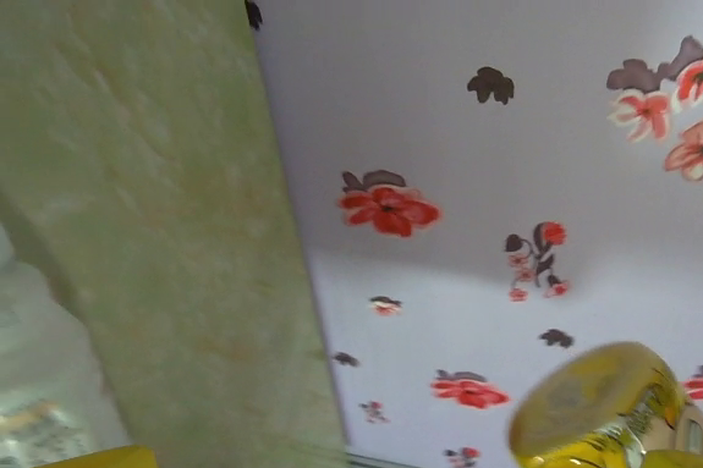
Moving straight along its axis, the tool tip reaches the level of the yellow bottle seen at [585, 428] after 0.050 m.
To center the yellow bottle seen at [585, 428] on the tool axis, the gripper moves 0.062 m right and 0.045 m down.
